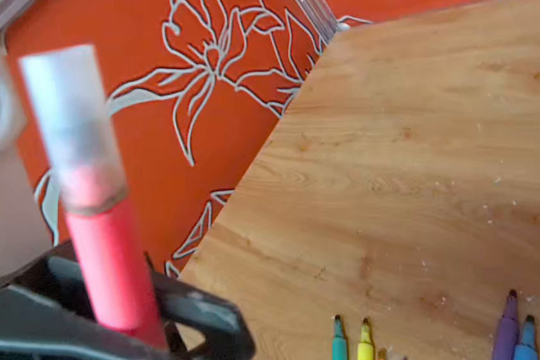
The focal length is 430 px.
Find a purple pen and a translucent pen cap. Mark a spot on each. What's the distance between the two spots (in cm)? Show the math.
Purple pen: pixel (508, 325), depth ≈ 34.5 cm
Translucent pen cap: pixel (62, 76), depth ≈ 9.5 cm
Gap across the image ≈ 27.9 cm
Depth gap = 34.5 - 9.5 = 25.0 cm
Total distance = √(gap across the image² + depth gap²) = √(27.9² + 25.0²) = 37.5 cm
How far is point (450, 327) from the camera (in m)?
0.382
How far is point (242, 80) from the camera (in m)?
0.811
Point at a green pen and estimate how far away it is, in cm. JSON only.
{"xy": [341, 339], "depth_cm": 43.1}
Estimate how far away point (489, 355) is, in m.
0.350
